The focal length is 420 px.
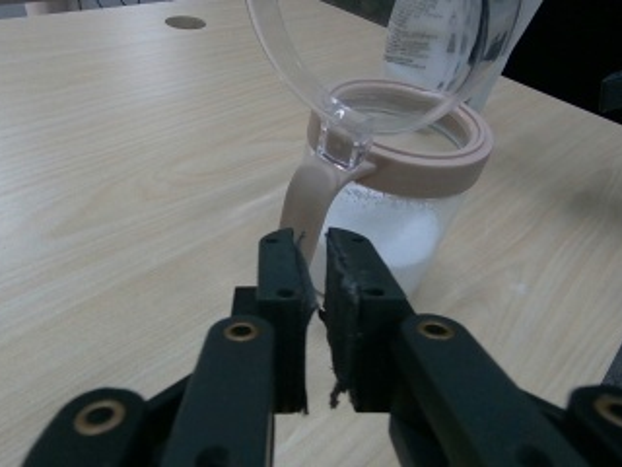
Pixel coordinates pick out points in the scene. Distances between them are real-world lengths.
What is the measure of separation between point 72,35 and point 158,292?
1.171 feet

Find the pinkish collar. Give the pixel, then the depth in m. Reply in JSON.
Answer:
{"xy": [438, 154], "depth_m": 0.164}

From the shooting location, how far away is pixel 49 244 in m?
0.216

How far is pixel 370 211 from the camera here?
181 millimetres

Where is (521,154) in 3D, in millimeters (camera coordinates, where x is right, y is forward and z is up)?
(181, 379, 68)

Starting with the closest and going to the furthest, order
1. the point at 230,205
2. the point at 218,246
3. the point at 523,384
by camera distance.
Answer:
the point at 523,384
the point at 218,246
the point at 230,205

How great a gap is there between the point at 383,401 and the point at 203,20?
0.542 meters

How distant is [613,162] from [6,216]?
0.474 meters

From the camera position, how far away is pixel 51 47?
0.388 metres

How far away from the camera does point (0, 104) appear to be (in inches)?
11.98

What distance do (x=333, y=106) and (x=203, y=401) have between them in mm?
119

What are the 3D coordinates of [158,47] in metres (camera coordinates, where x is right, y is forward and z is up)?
(-0.160, 0.429, 0.195)

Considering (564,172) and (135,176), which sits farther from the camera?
(564,172)

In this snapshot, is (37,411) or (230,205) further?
(230,205)

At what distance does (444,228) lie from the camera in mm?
205

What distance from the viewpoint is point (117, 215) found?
24.2 centimetres

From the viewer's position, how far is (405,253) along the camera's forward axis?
0.202 meters

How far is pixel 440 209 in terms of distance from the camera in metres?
0.185
